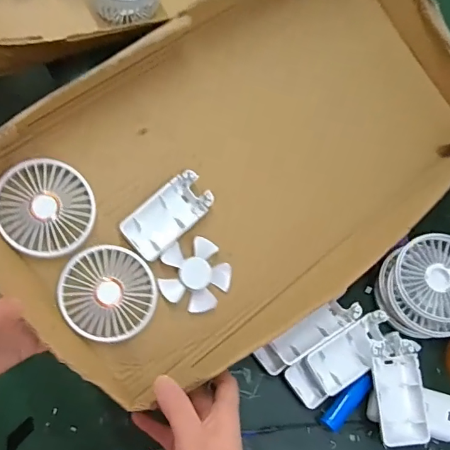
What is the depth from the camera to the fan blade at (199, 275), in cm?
44.3
